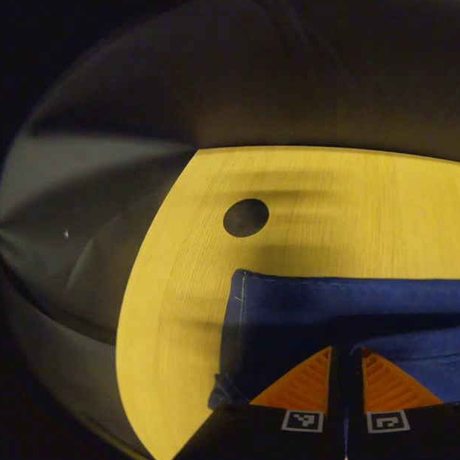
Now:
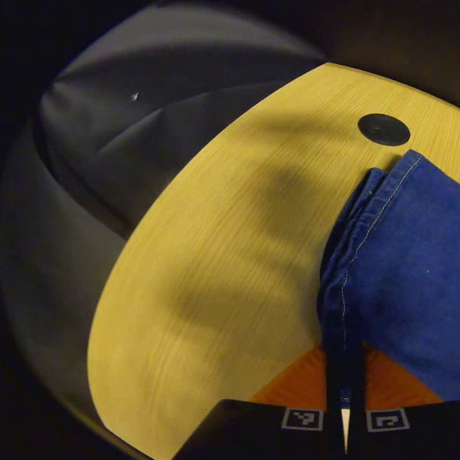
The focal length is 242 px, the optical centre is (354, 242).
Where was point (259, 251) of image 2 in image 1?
[190, 354]
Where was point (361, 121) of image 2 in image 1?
[225, 217]
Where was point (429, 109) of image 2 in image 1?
[290, 166]
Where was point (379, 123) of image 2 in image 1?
[240, 213]
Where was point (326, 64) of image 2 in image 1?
[198, 152]
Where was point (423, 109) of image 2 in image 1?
[284, 170]
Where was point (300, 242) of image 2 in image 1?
[210, 342]
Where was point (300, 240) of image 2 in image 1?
[209, 340]
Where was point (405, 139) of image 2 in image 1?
[264, 221]
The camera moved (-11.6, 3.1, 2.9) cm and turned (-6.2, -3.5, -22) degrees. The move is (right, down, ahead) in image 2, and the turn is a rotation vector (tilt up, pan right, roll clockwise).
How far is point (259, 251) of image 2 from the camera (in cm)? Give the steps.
Same point in image 1: (190, 354)
Lens distortion: too large to triangulate
Estimated depth ≈ 16.4 cm
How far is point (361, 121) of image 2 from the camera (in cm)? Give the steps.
Same point in image 1: (225, 217)
Lens distortion: too large to triangulate
Estimated depth ≈ 23.2 cm
